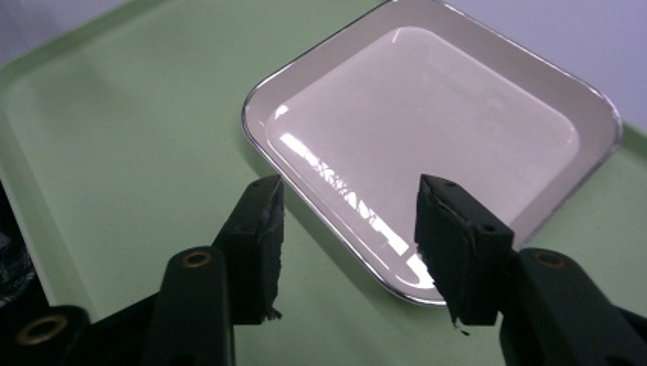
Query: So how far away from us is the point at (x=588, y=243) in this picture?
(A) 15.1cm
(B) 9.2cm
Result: A
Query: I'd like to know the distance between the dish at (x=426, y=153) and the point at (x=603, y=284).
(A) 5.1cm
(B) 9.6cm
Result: B
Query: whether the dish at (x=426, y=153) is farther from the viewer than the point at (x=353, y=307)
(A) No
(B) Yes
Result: B
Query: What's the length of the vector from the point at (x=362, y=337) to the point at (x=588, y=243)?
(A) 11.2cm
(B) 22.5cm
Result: A
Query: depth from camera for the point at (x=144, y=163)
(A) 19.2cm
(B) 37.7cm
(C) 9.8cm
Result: A
